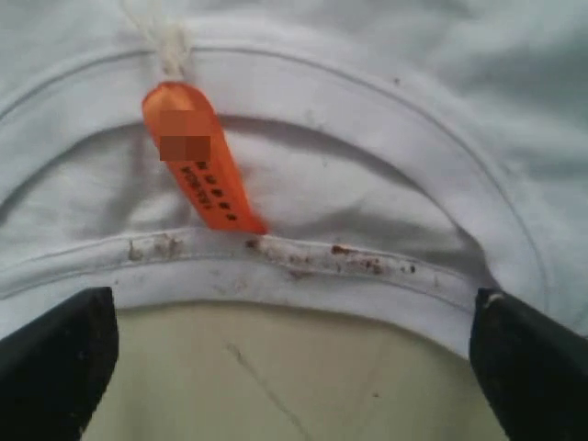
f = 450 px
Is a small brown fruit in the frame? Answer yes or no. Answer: No.
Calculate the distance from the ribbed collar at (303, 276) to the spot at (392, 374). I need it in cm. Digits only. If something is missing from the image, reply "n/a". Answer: 5
